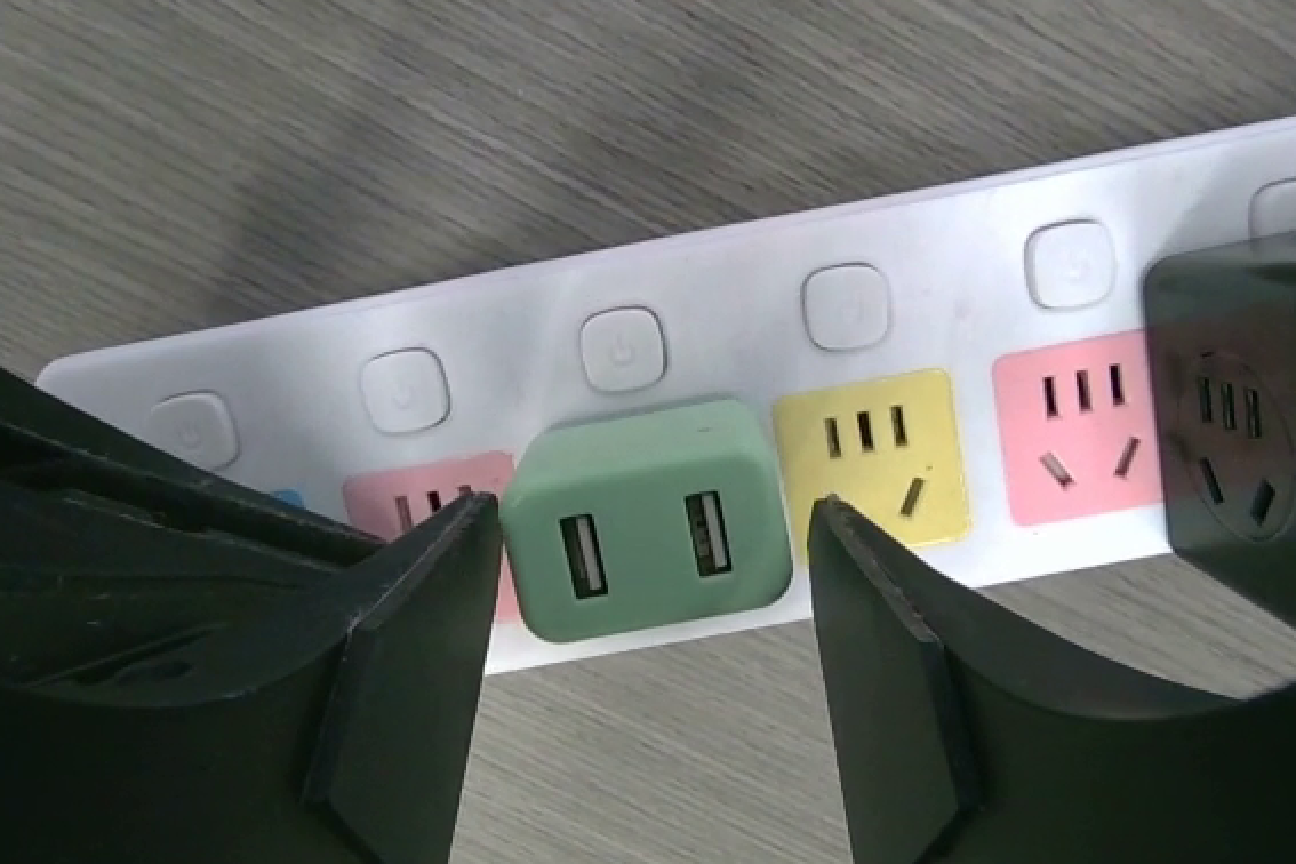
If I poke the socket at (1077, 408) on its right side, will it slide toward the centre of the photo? Yes
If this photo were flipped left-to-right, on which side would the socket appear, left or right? Left
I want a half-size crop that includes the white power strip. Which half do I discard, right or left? Left
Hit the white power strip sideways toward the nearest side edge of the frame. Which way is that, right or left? Right
